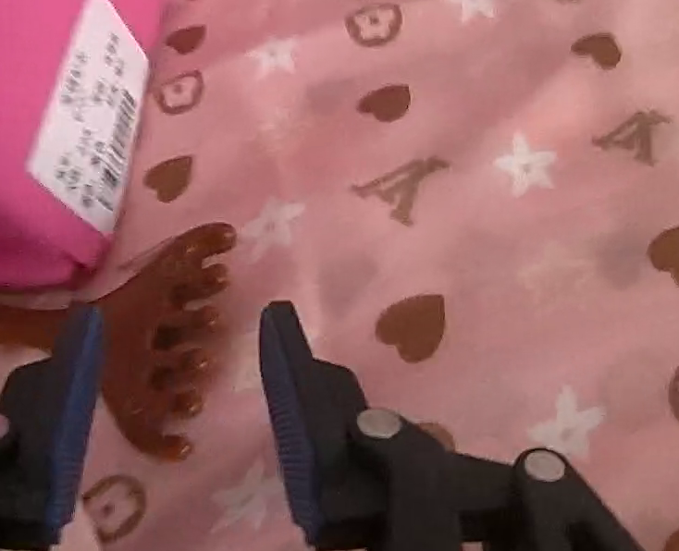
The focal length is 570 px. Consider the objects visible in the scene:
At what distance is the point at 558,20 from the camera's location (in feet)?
0.59

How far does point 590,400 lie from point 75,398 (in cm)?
11.4

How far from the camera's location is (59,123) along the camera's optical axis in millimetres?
145

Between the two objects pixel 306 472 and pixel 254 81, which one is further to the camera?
pixel 254 81

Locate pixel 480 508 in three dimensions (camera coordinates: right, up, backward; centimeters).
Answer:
(2.2, -3.4, -7.8)

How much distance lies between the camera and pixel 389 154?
0.17 metres

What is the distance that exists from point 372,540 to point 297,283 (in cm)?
9.1

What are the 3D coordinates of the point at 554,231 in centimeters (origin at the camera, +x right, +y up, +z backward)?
(6.0, 1.0, -15.0)

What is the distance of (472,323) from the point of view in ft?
0.47

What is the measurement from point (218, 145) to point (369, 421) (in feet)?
0.42

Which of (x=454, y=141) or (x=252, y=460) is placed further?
(x=454, y=141)

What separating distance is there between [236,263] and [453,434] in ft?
0.25

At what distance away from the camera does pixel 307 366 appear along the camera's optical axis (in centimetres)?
10.2

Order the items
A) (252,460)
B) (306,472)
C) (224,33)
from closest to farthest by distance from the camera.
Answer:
1. (306,472)
2. (252,460)
3. (224,33)

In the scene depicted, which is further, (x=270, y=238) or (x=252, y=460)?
(x=270, y=238)

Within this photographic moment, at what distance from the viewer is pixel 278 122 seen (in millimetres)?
186

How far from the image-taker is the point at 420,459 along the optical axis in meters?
0.08

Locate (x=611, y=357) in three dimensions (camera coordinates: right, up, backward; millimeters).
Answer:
(70, -23, -132)

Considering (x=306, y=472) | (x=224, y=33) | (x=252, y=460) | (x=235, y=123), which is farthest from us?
(x=224, y=33)

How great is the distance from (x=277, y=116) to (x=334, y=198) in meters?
0.04

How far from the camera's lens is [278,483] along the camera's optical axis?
0.435 feet

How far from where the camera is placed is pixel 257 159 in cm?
18.0

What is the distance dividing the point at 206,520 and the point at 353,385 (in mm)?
61
